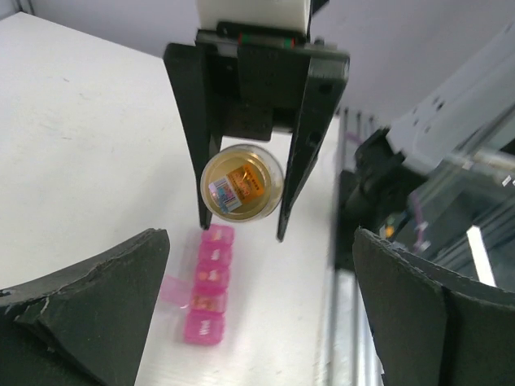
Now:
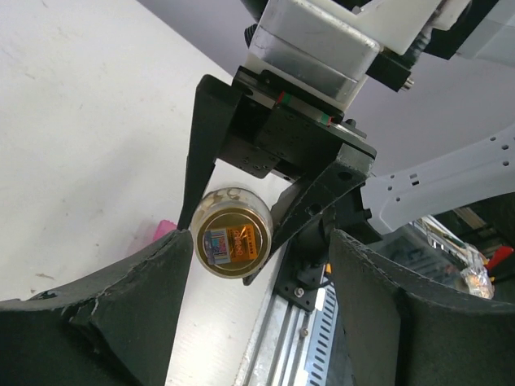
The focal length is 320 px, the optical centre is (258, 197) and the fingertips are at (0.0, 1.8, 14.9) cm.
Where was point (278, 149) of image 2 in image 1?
[264, 97]
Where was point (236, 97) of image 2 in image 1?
[198, 51]
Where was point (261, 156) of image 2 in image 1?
[255, 114]
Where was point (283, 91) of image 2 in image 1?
[240, 33]
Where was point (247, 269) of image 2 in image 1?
[261, 206]
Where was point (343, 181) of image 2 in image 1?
[326, 95]
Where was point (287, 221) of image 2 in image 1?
[293, 160]
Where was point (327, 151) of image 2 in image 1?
[301, 74]
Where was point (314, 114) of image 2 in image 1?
[276, 43]
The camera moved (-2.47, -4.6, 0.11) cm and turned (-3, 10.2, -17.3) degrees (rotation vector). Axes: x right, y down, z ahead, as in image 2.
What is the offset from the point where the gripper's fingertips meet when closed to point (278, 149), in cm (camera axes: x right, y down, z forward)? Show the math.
Match in image 1: (264, 97)
Lens distortion: small
Without the rotation = (264, 97) rotated by (3, -10.2, 17.3) degrees = (240, 76)
Disparity in y = 76 − 149 = -73 px
Pixels from centre = 76 − 197 = -121 px
Depth = (focal length × move down − pixels from centre × move ahead) / disparity = (320 × (-4.6) − (-121) × 0.11) / (-73) = (-1472 − (-13.31)) / (-73) = -1458.69 / (-73) = 20.0 cm
Right of the camera = (x − centre x) × depth / focal length = (278 − 258) × 20.0 / 320 = 1.2 cm
Down from the camera = (y − centre y) × depth / focal length = (149 − 197) × 20.0 / 320 = -3.0 cm
From the fingertips = (right, down, depth) − fingertips = (1.2, -3.0, 20.0) − (0.0, 1.8, 14.9) = (1.2, -4.8, 5.1) cm
Would closing now pinch that exact spot? no
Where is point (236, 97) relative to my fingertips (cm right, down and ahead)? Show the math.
Match in image 1: (198, 51)
Lens distortion: small
Without the rotation = (198, 51) rotated by (3, -10.2, 17.3) degrees = (188, 3)
Disparity in y = 3 − 97 = -94 px
Pixels from centre = 3 − 197 = -194 px
Depth = (focal length × move down − pixels from centre × move ahead) / disparity = (320 × (-4.6) − (-194) × 0.11) / (-94) = (-1472 − (-21.34)) / (-94) = -1450.66 / (-94) = 15.4 cm
Right of the camera = (x − centre x) × depth / focal length = (236 − 258) × 15.4 / 320 = -1.1 cm
Down from the camera = (y − centre y) × depth / focal length = (97 − 197) × 15.4 / 320 = -4.8 cm
From the fingertips = (right, down, depth) − fingertips = (-1.1, -4.8, 15.4) − (0.0, 1.8, 14.9) = (-1.1, -6.6, 0.5) cm
Would closing now pinch that exact spot? no
